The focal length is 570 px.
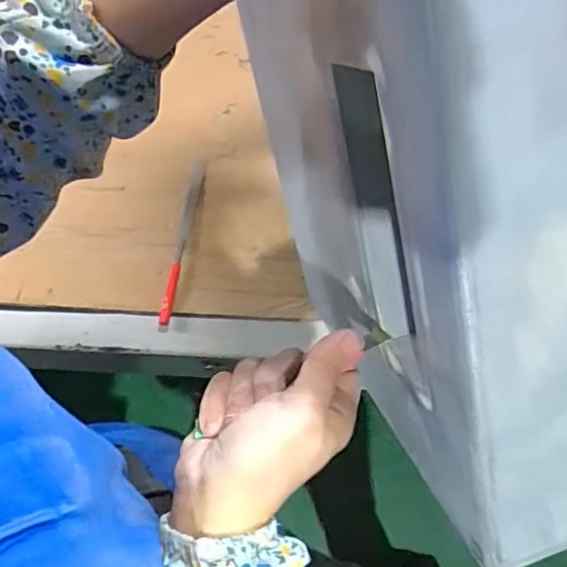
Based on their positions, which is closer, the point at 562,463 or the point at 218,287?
the point at 562,463

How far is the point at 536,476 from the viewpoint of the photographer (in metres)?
0.25

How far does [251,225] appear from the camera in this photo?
549 millimetres

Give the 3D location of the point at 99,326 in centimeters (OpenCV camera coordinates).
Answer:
(-16.7, 3.9, 51.9)

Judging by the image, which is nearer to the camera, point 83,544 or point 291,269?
point 83,544

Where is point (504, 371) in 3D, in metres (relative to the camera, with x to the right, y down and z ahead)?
(0.082, 0.033, 0.214)

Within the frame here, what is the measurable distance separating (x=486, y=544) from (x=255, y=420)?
11.9 cm

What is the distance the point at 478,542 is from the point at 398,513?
35.98 inches

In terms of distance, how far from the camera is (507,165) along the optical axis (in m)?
0.18

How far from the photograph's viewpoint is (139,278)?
1.741 feet

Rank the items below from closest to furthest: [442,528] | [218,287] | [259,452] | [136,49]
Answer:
[136,49]
[259,452]
[218,287]
[442,528]

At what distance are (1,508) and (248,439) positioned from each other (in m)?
0.10

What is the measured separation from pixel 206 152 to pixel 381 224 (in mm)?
338

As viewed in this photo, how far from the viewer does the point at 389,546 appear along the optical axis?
111.2cm

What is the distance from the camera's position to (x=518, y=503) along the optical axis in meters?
0.25

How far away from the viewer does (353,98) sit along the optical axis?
0.24 meters

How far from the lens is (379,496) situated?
1116mm

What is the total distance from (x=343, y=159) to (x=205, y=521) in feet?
0.58

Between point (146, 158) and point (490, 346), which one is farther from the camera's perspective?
point (146, 158)

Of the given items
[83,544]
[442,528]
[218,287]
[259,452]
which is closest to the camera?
[83,544]

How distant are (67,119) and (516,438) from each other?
226mm

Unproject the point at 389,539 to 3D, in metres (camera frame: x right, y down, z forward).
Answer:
(0.205, 0.493, 1.108)

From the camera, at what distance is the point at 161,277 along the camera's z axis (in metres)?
0.53
